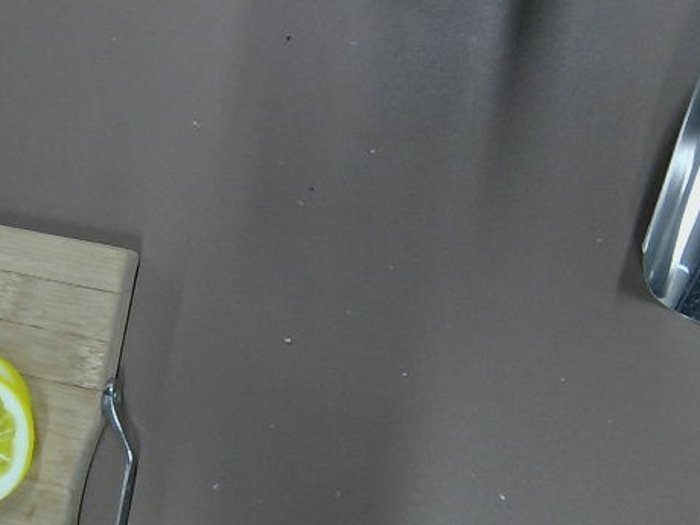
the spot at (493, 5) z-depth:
0.329 meters
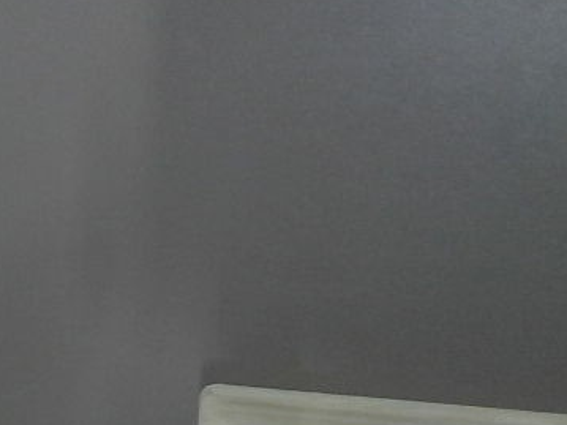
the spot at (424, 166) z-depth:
0.279 meters
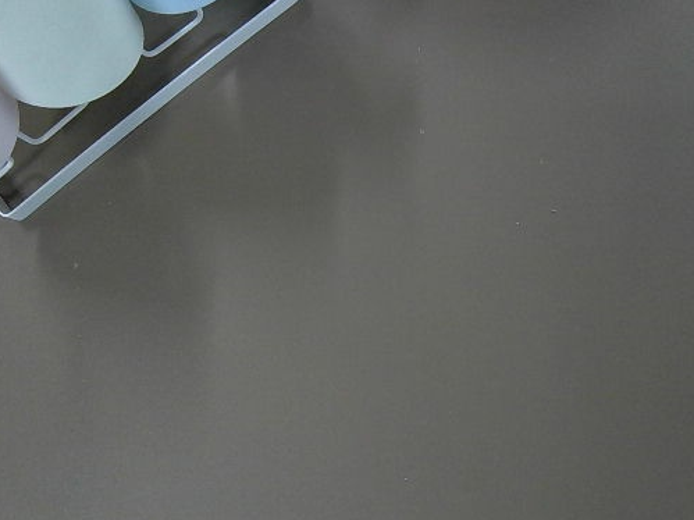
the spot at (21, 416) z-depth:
0.390 meters
